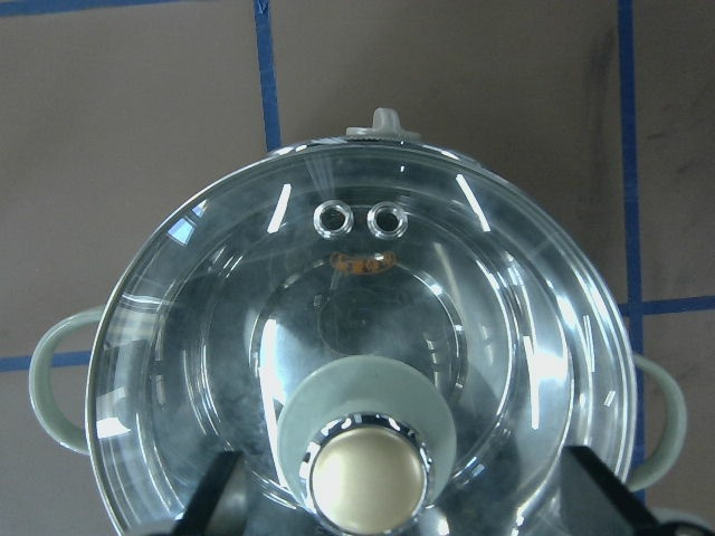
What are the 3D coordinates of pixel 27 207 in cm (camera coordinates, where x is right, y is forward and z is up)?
(-23.3, 35.6, 4.0)

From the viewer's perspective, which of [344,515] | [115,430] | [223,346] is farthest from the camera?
[223,346]

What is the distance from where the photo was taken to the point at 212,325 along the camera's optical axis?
0.844 ft

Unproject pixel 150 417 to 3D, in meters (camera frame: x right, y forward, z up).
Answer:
(-0.099, 0.239, -0.071)

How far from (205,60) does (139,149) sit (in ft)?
0.25

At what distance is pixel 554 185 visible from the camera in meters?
0.36

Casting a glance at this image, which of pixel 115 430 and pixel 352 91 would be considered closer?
pixel 115 430

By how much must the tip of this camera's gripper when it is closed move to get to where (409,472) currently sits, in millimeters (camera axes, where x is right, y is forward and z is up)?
(4, 14, -10)

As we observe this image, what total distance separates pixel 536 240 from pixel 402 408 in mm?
99

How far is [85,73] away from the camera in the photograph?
0.35 metres

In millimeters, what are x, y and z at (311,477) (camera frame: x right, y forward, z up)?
(-18, 174, -72)

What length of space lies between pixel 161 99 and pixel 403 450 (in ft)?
0.95

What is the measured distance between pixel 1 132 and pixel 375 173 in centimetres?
28.4

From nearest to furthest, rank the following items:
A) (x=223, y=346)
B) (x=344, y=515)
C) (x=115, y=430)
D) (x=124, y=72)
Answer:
(x=344, y=515), (x=115, y=430), (x=223, y=346), (x=124, y=72)

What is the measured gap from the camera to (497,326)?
0.26 metres

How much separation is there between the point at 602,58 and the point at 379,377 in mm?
289

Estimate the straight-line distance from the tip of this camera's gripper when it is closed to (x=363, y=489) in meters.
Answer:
0.02

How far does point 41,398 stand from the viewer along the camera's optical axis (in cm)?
24.2

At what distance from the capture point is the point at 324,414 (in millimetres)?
181

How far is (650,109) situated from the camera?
35.5cm

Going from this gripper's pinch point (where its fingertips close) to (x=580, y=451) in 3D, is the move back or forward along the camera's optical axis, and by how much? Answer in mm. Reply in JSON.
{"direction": "back", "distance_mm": 22}

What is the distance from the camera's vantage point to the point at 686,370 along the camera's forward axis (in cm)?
37.5

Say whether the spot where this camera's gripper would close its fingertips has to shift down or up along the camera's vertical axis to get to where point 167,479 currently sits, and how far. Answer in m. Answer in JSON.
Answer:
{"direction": "down", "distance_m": 0.040}

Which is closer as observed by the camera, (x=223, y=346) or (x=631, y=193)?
(x=223, y=346)

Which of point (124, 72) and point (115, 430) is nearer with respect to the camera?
point (115, 430)

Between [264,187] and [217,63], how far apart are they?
169mm

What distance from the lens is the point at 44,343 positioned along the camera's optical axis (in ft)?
0.78
